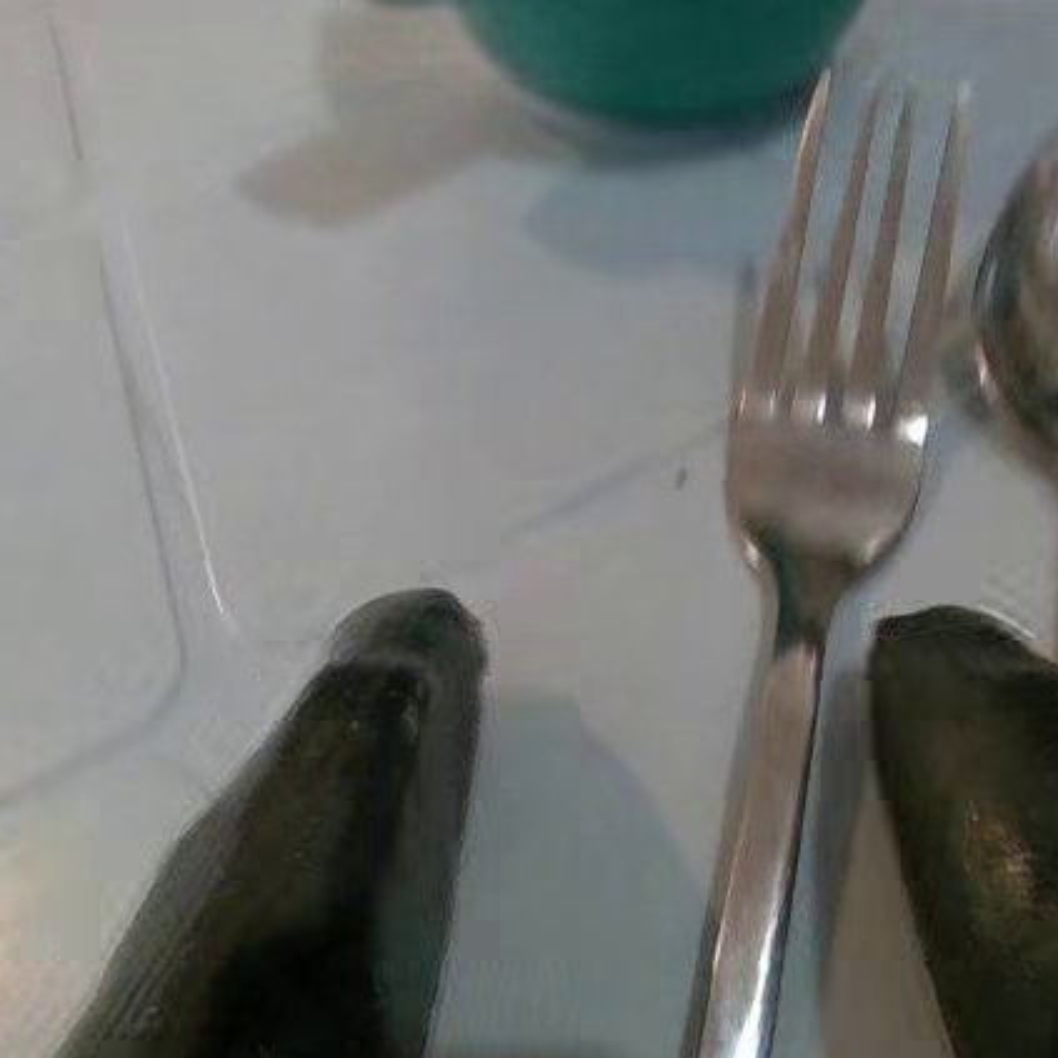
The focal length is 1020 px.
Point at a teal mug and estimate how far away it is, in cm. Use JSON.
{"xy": [616, 61], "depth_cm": 14.9}
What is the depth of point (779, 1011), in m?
0.089
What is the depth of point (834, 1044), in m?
0.087
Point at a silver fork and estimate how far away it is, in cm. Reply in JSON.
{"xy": [826, 443], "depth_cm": 12.5}
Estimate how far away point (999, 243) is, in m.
0.133
